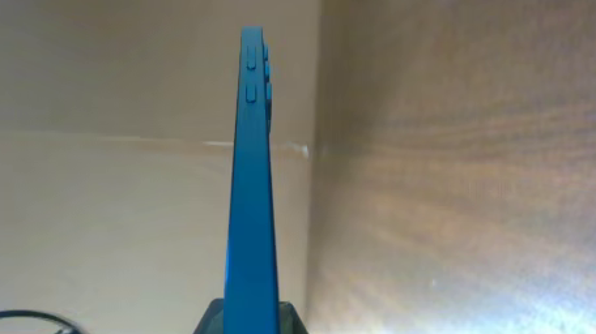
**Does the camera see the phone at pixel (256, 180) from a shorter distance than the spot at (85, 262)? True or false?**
true

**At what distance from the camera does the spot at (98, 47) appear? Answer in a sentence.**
The depth is 80.0 cm.

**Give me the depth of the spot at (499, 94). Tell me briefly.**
Roughly 34.3 cm.

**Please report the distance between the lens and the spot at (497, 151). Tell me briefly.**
Estimated at 34.3 cm.

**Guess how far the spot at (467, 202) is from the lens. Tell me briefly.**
Roughly 37.7 cm.

